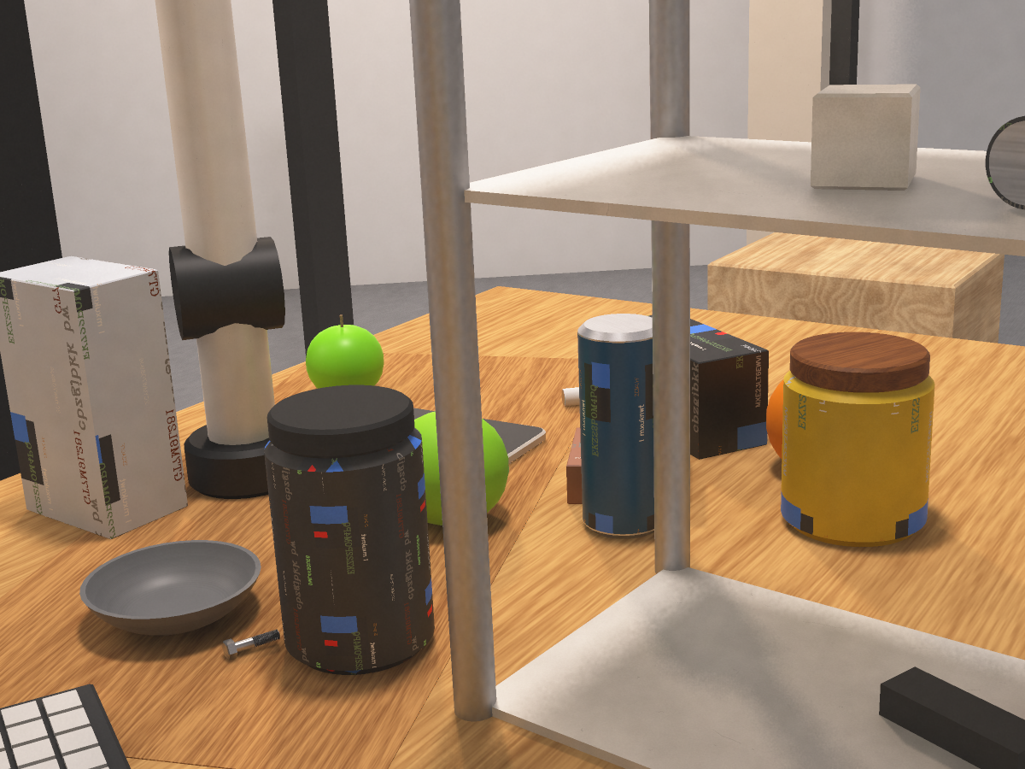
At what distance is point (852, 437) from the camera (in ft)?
2.548

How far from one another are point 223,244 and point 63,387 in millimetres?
138

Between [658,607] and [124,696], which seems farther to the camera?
[658,607]

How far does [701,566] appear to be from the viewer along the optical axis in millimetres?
786

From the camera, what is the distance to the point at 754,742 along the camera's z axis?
600 millimetres

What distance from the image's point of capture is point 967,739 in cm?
57.7

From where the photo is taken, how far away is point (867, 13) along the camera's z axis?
13.895 ft

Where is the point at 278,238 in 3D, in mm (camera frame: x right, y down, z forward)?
(-763, -476, 4316)

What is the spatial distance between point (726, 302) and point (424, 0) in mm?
1639

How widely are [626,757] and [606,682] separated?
0.215ft

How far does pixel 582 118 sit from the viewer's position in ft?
14.009

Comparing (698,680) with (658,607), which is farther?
(658,607)

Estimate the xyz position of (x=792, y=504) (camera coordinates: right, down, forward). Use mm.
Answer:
(173, 74, 819)

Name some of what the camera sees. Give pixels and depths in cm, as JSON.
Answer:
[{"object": "bolt", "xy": [248, 643], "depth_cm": 70.6}]

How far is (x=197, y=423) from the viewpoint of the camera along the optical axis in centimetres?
107.7

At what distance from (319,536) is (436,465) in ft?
0.574

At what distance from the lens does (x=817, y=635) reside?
2.270 ft

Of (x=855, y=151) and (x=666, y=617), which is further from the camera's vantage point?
(x=666, y=617)
